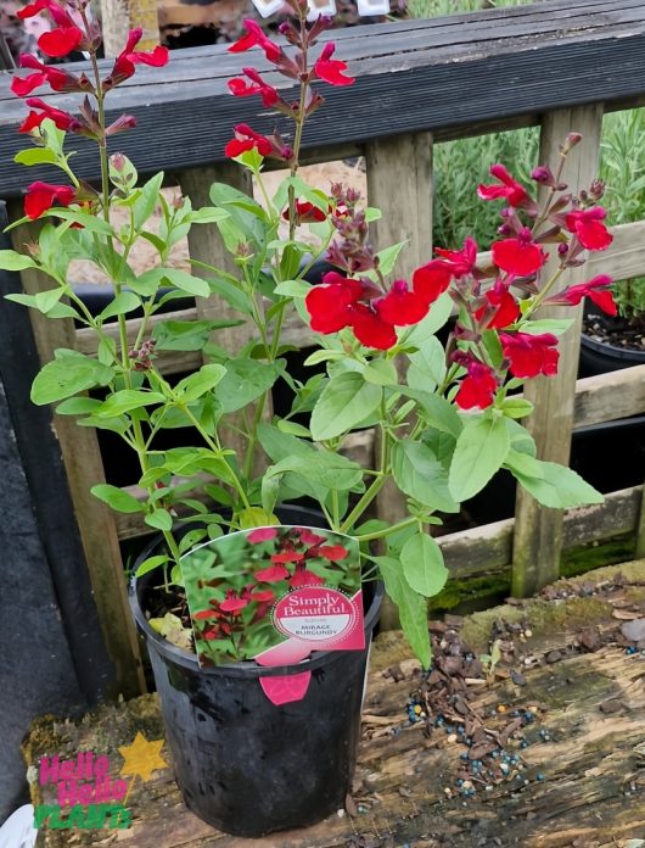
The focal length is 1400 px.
Question: Can you estimate how wide the black plastic plant pot at (259,735) actually is, in inches?
Answer: It's about 6.5 inches across.

Question: What's the minimum gripper opening that fits around the plant tag at (274,601), in inches?
Answer: It measures about 3.8 inches.

Question: Estimate the physical length of the plastic pot rim at (242,665) from the picture. Use inches.
Answer: 5.2 inches or so.

Question: How long would the green leaf at (408,607) be if I held it up to a ruler, in inches?
Answer: It's 2.5 inches long.

